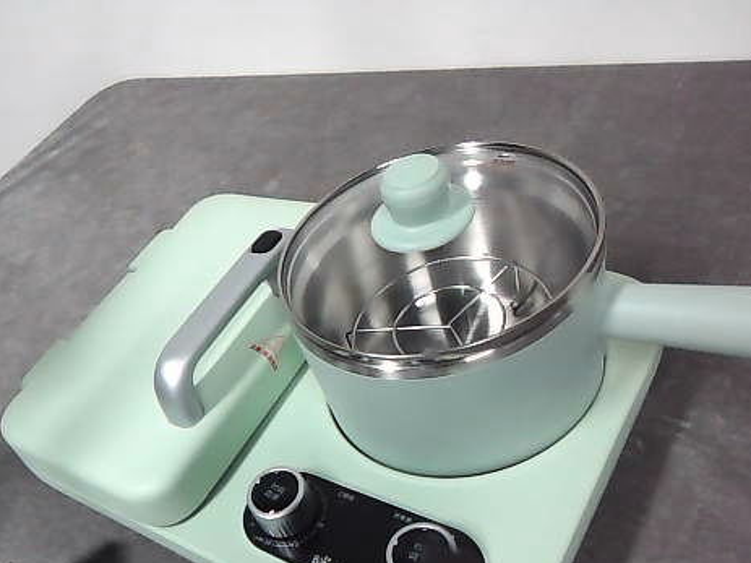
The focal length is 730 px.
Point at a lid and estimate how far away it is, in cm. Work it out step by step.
Position in the image: (448, 255)
Edges: (289, 308), (601, 208)
Size in pixels = sqrt((601 - 289)^2 + (308 - 208)^2) = 328 px
Physical size: about 15.1 cm
Distance = focal length * physical size / size in pixels = 730 * 15.1 / 328 = 33.6 cm
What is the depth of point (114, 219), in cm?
80.2
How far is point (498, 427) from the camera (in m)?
0.34
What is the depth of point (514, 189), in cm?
37.0
